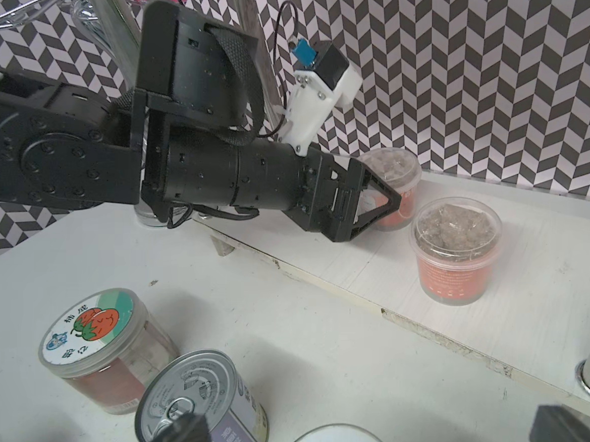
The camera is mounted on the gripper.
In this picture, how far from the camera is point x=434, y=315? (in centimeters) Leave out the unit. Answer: 27.4
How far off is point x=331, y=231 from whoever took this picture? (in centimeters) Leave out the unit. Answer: 30.5
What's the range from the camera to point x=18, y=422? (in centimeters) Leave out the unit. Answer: 38.3
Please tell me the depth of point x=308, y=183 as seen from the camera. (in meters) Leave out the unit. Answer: 0.302
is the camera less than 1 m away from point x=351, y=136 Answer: Yep.
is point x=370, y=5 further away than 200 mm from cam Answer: Yep.
